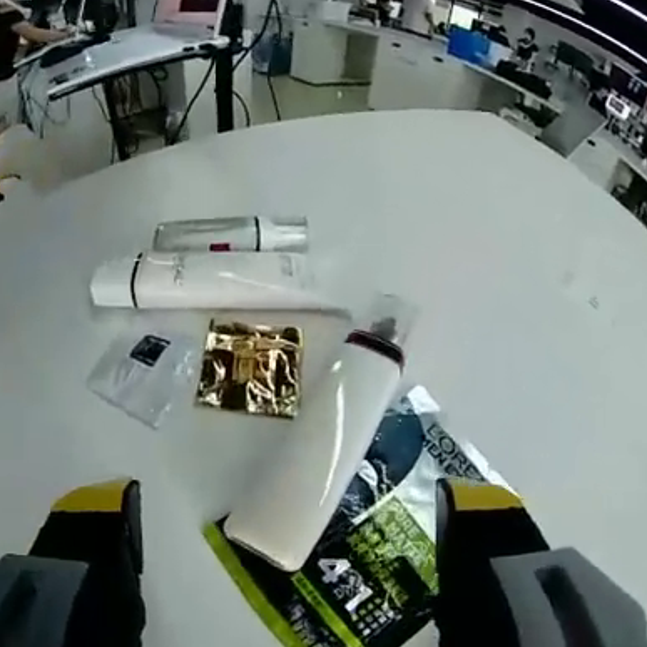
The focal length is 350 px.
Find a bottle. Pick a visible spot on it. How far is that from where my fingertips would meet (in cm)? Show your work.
Where the fingertips would meet: pixel (318, 471), depth ≈ 12.8 cm
Bottle: pixel (311, 452), depth ≈ 15.6 cm
Ahead = object depth - fingertip depth = 15.6 - 12.8 = 2.8 cm
Right of the fingertips ≈ -0.1 cm
Down from the fingertips ≈ 0.2 cm
Straight-line distance = √(ahead² + right² + down²) = √(2.8² + (-0.1)² + 0.2²) = 2.8 cm
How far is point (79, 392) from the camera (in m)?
0.202
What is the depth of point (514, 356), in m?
0.242
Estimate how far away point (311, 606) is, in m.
0.137
